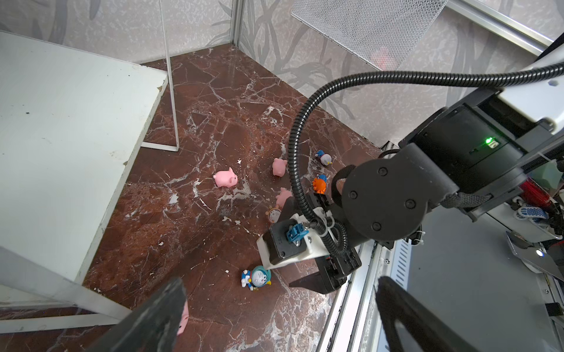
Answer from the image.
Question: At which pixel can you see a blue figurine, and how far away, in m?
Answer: 256,277, 0.315 m

